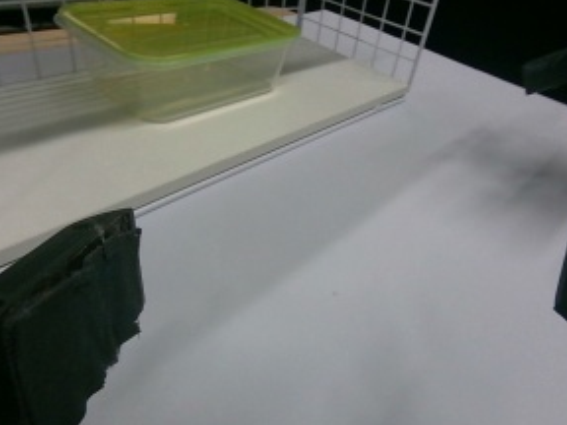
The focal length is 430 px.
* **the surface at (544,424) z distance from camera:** 17.6 centimetres
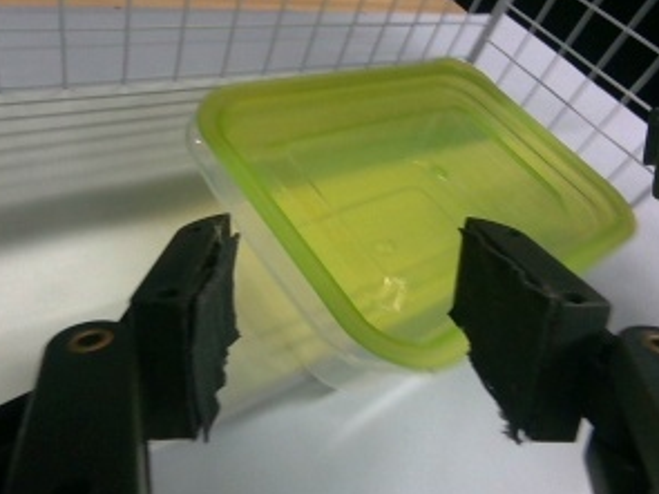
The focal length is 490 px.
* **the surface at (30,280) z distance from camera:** 14.7 centimetres
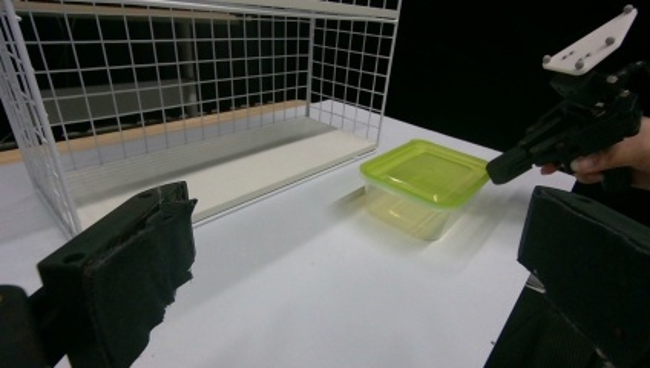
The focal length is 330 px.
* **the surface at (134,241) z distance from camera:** 6.7 centimetres
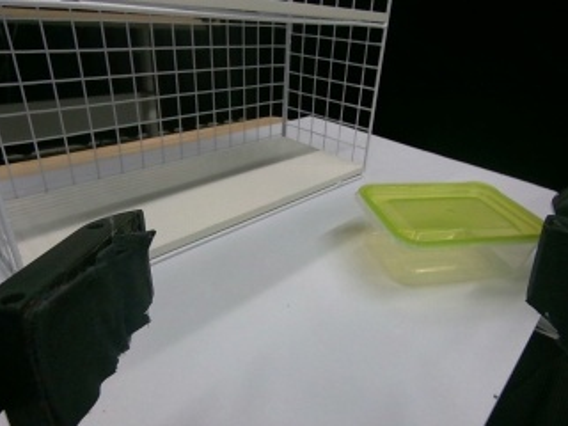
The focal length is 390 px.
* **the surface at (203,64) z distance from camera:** 59.2 centimetres
